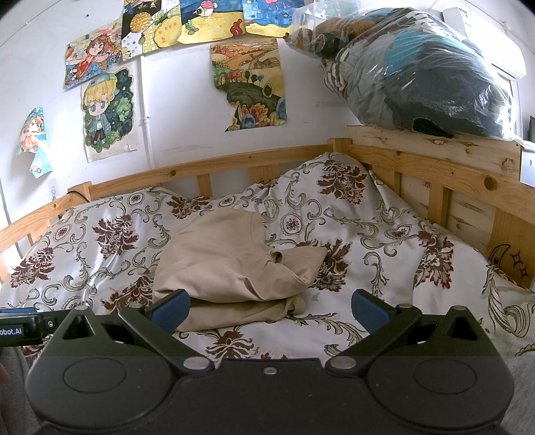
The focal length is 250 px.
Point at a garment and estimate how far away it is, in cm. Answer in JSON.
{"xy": [227, 265], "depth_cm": 39.7}
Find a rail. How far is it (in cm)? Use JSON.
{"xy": [435, 167], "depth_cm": 44.9}
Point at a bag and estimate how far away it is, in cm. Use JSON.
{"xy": [417, 74], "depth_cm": 38.1}
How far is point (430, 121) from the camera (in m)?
0.401
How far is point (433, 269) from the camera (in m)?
0.287
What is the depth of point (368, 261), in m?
0.426
